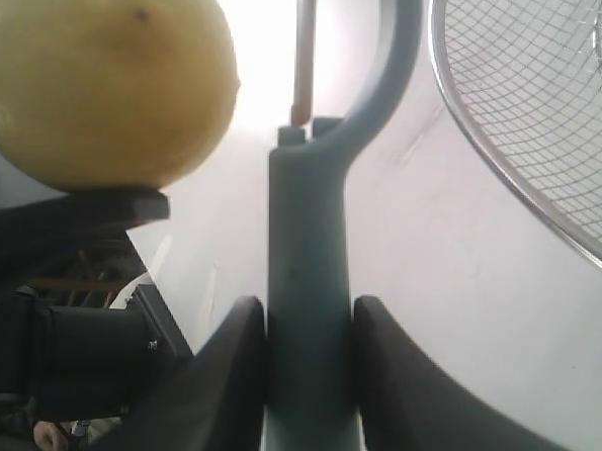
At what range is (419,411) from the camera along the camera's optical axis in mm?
72

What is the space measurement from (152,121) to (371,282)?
22.5 centimetres

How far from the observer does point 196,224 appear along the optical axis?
1.544 feet

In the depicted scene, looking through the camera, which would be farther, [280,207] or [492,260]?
[492,260]

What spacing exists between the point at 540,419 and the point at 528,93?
0.15 m

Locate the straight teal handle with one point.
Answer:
[308,266]

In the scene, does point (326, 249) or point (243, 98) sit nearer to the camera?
point (326, 249)

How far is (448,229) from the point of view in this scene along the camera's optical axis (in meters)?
0.27

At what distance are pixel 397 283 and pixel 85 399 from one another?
29.4 centimetres

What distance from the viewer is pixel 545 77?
0.24 meters

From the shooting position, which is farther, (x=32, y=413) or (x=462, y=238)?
(x=32, y=413)

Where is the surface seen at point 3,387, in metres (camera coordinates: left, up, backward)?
(0.219, -0.119, -0.377)

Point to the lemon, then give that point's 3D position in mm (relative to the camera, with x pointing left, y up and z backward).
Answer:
(101, 78), at (36, 27, -91)

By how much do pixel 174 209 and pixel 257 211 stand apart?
14.1 cm

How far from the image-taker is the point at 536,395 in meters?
0.23

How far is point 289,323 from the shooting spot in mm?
102

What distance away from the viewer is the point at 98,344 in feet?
1.39

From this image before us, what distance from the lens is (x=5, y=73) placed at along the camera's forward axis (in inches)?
3.59

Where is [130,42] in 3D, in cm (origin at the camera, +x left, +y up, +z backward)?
(3.1, 3.4, -9.1)
